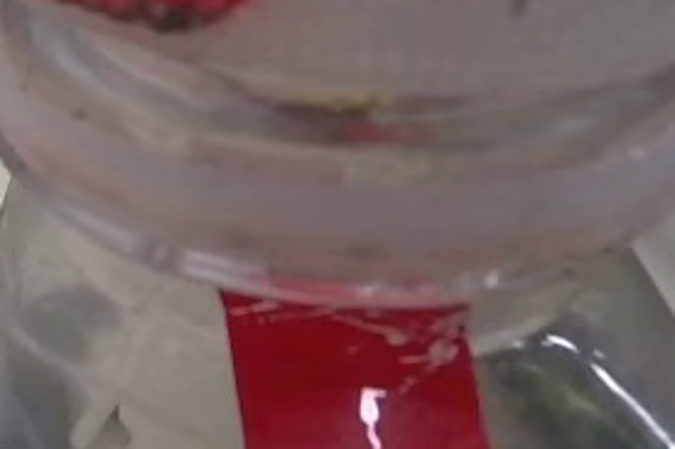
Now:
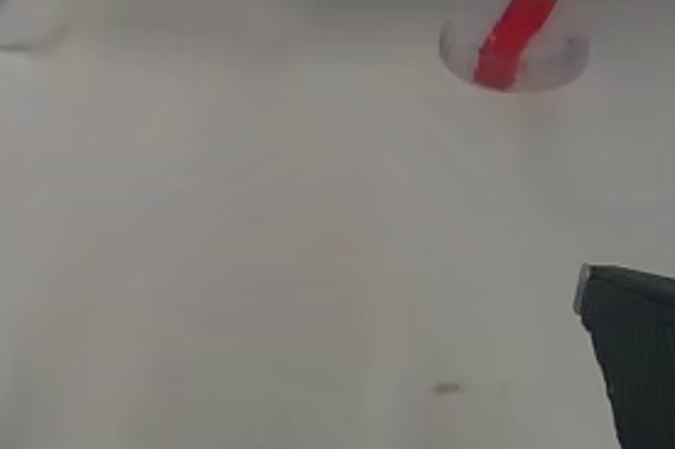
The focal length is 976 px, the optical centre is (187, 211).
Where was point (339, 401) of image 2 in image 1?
out of view
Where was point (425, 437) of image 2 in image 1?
out of view
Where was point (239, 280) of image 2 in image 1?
out of view
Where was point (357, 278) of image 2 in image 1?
out of view
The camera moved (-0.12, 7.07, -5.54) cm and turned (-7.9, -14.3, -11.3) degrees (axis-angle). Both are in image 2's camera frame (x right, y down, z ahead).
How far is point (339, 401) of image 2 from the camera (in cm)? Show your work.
In image 1: out of view, so can't triangulate
Estimated depth ≈ 20.2 cm
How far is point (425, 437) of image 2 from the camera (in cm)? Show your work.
In image 1: out of view, so can't triangulate
Estimated depth ≈ 19.4 cm
